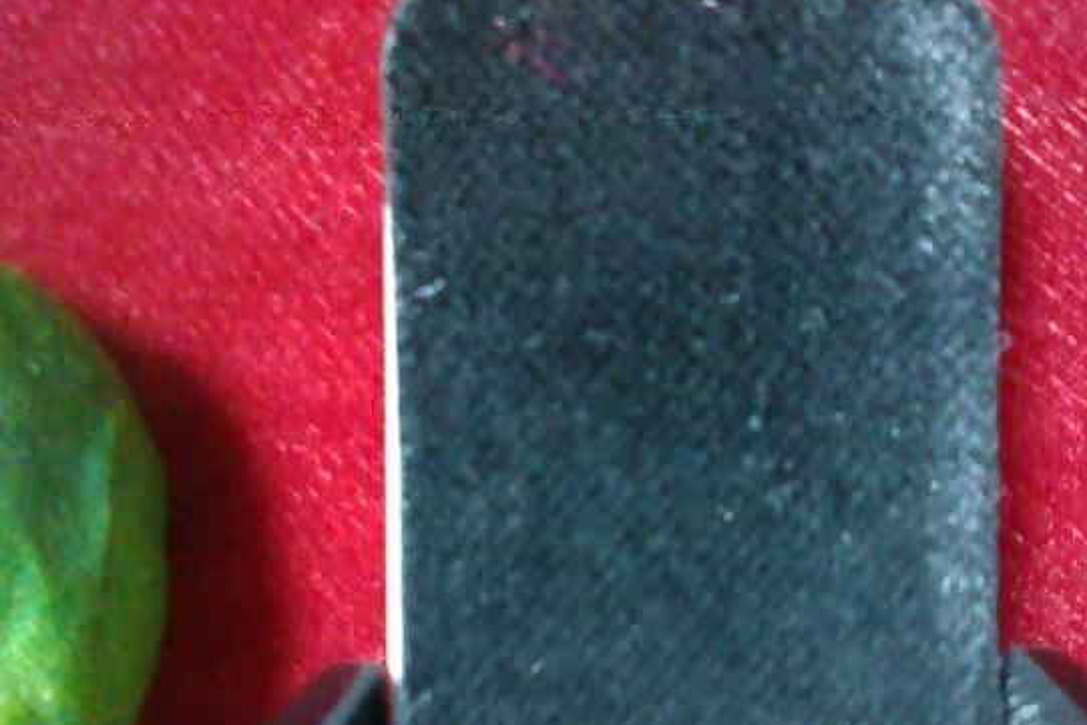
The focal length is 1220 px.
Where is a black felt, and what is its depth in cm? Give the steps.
Location: (698, 179)
Opposite edges: (401, 432), (994, 430)
Apparent size = √((994 - 401)² + (432 - 430)²) = 593 px
True size ≈ 4.9 cm
Distance = focal length × true size / apparent size = 1220 × 4.9 / 593 = 10.1 cm
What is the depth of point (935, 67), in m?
0.100
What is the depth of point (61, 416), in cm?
12.4
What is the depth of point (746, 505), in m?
0.101
